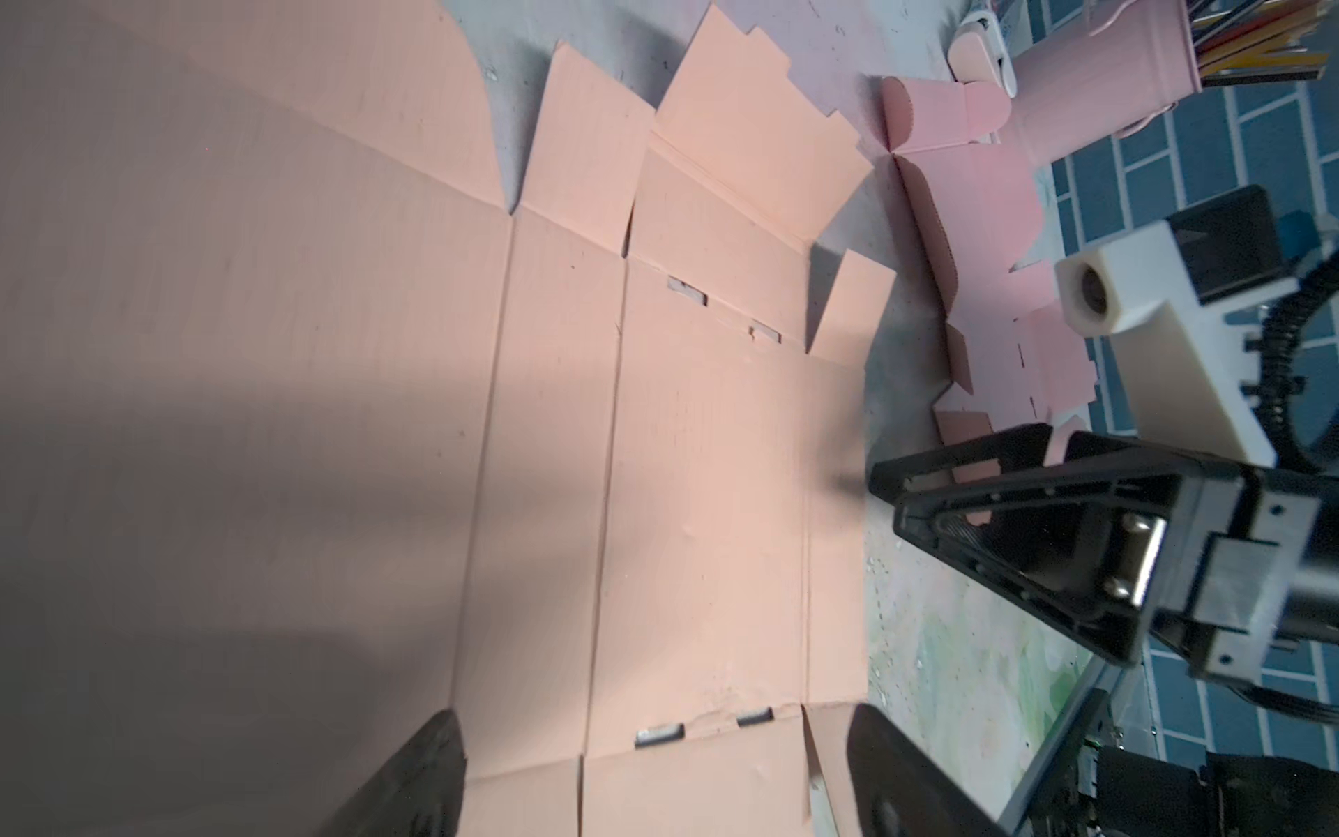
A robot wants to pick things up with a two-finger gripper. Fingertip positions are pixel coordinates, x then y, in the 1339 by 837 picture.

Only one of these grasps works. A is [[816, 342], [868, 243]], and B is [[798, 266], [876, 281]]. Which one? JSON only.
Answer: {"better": "B", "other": "slips"}

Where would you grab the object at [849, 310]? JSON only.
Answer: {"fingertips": [[794, 276], [886, 326]]}

